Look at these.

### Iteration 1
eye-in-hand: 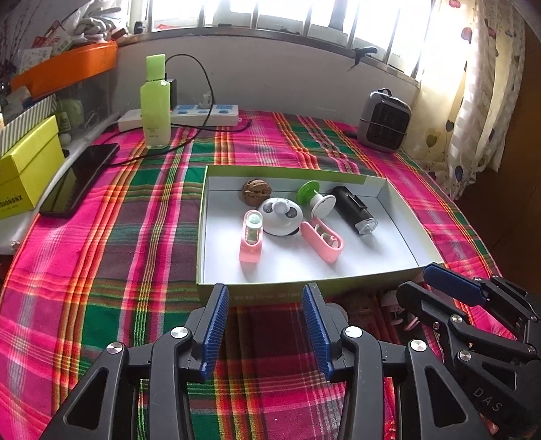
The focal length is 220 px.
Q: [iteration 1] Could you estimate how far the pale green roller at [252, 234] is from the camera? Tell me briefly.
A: About 7.5 inches.
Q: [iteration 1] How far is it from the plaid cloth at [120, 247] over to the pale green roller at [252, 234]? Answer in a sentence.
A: I get 5.1 inches.

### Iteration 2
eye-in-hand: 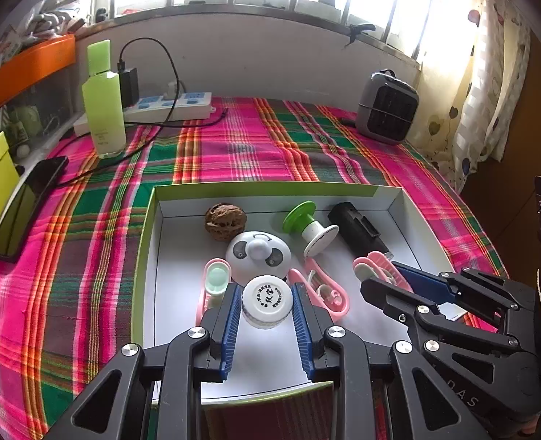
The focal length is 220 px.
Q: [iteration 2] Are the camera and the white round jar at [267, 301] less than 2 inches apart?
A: No.

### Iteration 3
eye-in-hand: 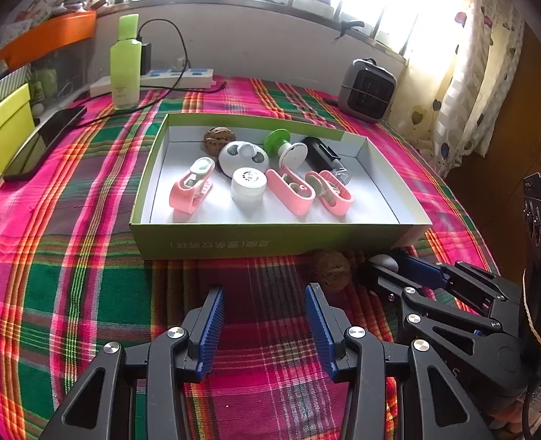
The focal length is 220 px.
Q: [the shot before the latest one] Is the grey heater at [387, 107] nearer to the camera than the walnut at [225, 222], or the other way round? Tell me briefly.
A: Looks like the walnut.
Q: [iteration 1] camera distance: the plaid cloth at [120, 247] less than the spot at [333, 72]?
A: Yes.

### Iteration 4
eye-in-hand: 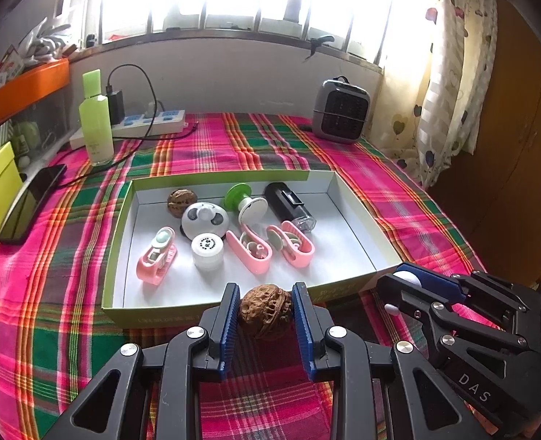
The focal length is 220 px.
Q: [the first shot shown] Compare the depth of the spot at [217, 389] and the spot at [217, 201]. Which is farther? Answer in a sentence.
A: The spot at [217, 201] is more distant.
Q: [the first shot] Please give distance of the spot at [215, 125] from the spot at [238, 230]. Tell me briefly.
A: Looks like 10.9 inches.

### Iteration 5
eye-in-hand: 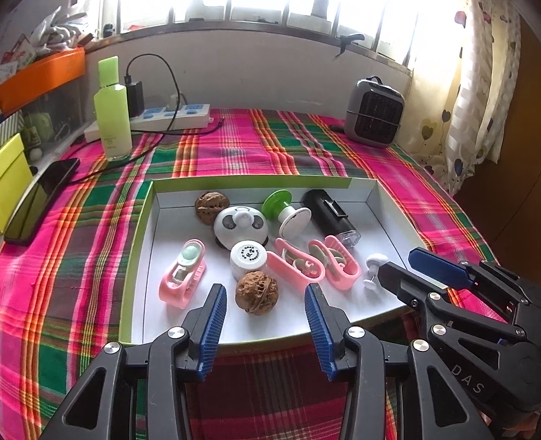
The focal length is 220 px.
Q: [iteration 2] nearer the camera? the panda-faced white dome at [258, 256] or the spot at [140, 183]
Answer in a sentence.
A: The panda-faced white dome at [258, 256] is closer.
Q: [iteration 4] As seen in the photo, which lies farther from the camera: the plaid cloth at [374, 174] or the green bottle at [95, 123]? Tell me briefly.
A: The plaid cloth, by depth.
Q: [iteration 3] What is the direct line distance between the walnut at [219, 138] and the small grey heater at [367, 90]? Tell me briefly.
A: About 14.4 inches, straight-line.
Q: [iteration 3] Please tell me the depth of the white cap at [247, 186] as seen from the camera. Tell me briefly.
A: Maybe 6.4 inches.
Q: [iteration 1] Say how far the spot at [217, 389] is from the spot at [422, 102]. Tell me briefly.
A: roughly 34.7 inches
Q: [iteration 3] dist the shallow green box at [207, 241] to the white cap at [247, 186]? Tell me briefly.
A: Straight line: 2.3 inches.
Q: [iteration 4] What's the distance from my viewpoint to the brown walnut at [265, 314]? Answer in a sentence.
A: It's 3.8 inches away.
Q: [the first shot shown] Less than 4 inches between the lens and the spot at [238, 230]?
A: No.
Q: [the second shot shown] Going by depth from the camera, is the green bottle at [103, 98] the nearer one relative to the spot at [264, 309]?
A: No.
